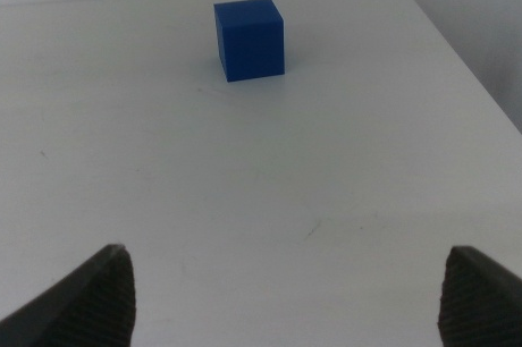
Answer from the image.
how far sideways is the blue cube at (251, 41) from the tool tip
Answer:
1.7 centimetres to the left
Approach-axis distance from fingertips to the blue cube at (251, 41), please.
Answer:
around 33.0 centimetres
